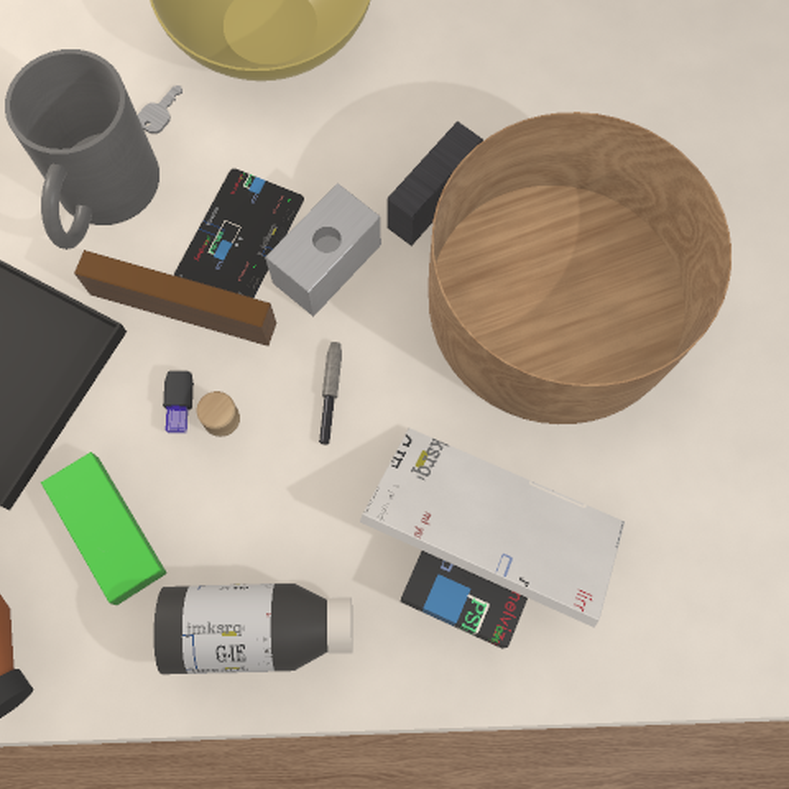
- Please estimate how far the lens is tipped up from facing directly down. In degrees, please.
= 17
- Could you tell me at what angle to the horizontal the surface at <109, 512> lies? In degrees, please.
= 0
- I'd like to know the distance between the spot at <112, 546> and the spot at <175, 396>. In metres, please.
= 0.095
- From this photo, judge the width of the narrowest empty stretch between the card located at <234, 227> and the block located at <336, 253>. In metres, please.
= 0.007
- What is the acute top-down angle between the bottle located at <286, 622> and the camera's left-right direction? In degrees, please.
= 2
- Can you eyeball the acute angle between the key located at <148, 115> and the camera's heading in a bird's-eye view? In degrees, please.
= 33
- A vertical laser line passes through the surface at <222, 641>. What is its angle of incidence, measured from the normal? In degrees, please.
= 21
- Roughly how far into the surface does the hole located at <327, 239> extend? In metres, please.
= 0.013
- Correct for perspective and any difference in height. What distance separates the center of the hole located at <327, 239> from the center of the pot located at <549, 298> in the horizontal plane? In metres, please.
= 0.145
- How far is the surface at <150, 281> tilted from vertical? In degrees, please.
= 90
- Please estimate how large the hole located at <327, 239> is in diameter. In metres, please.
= 0.017
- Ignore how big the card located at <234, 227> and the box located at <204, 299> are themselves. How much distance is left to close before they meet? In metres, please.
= 0.004
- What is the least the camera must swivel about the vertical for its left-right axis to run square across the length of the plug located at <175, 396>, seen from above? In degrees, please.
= 1
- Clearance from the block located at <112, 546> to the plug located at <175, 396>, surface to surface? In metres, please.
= 0.043
